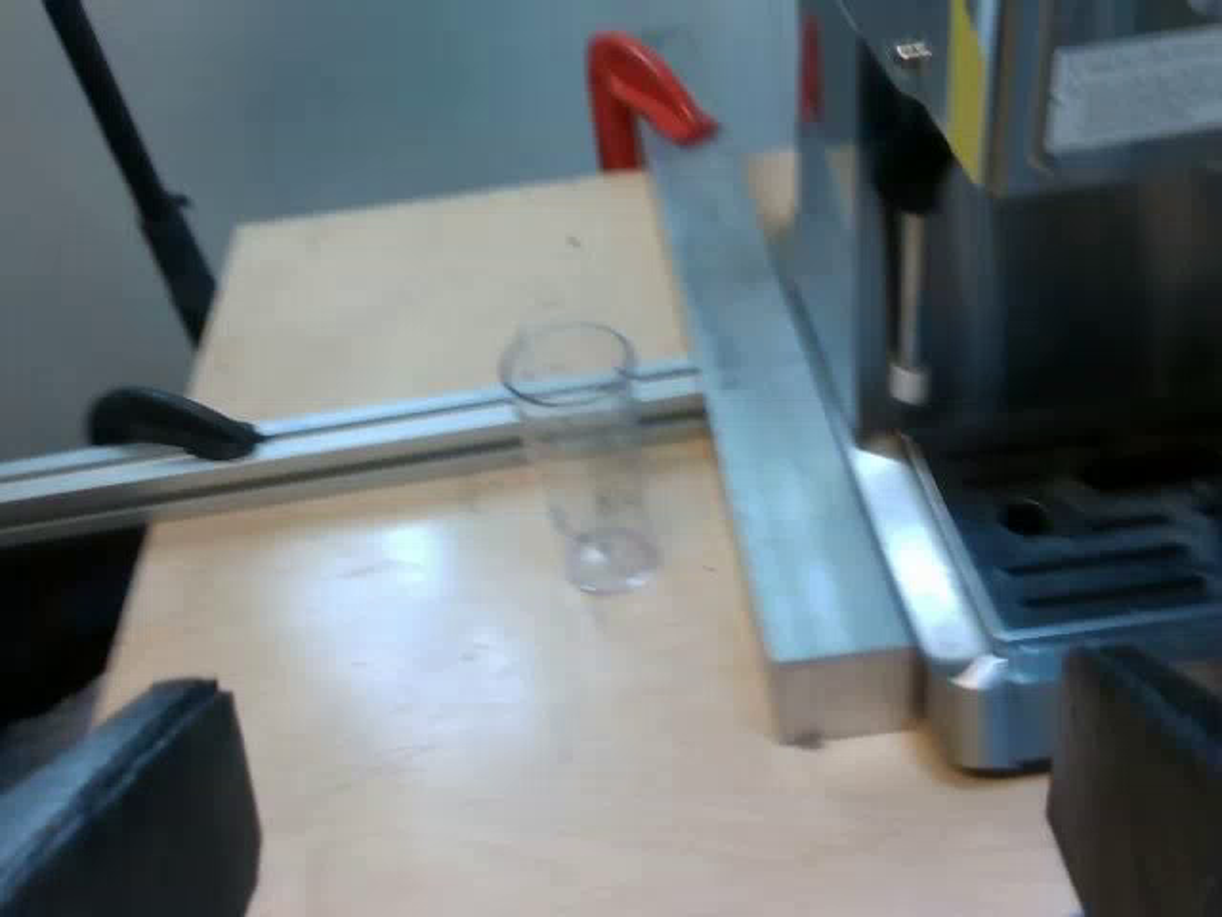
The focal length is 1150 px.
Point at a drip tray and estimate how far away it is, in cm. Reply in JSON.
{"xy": [1098, 554], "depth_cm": 42.5}
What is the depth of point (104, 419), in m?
0.581
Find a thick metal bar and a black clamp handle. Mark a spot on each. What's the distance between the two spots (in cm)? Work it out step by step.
Thick metal bar: pixel (774, 476), depth ≈ 48.2 cm
Black clamp handle: pixel (172, 421), depth ≈ 56.4 cm
Difference across the image ≈ 28.2 cm
Depth difference = 56.4 - 48.2 = 8.2 cm
Total distance = √(difference across the image² + depth difference²) = √(28.2² + 8.2²) = 29.4 cm
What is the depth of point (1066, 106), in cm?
27.4
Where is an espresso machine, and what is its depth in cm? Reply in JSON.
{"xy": [1032, 230], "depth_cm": 43.0}
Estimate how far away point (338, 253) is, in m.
0.754
